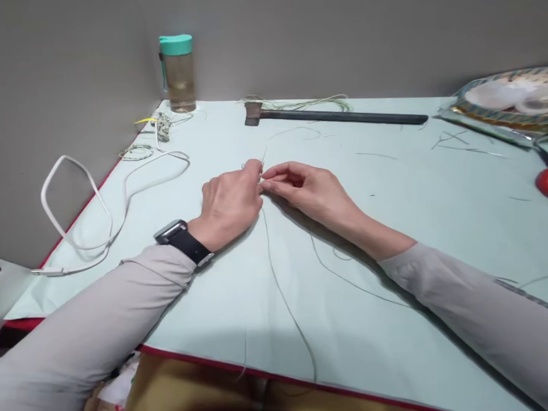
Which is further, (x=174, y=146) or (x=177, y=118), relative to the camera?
(x=177, y=118)

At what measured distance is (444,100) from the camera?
611 millimetres

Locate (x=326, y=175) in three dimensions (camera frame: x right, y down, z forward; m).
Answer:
(0.056, -0.046, 0.306)

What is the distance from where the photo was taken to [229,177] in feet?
0.876

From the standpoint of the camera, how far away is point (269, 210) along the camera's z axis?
13.47 inches

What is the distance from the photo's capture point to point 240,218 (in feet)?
0.858

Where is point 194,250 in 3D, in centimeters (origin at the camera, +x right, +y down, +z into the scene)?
(-7.5, 5.9, 22.6)

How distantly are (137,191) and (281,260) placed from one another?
230 millimetres

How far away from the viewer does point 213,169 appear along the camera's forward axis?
1.250 feet

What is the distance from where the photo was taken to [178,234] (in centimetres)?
22.4

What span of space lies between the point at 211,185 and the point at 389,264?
19.9cm

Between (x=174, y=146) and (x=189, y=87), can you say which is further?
(x=189, y=87)

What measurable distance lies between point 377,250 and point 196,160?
287mm

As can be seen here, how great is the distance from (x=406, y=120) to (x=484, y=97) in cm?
11.2

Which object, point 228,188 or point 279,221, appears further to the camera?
point 279,221

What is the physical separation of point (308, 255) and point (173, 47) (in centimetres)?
50.3

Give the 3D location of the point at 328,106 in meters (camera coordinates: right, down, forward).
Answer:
(0.114, -0.287, 0.565)

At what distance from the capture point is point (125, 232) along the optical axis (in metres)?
0.270

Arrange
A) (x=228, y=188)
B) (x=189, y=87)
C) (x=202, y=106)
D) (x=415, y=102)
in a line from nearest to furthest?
(x=228, y=188)
(x=189, y=87)
(x=202, y=106)
(x=415, y=102)

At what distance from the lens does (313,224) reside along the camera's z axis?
0.340 meters

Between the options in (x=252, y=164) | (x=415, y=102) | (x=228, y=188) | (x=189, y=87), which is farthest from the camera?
(x=415, y=102)

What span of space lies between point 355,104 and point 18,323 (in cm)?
73.9

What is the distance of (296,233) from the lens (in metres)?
0.326
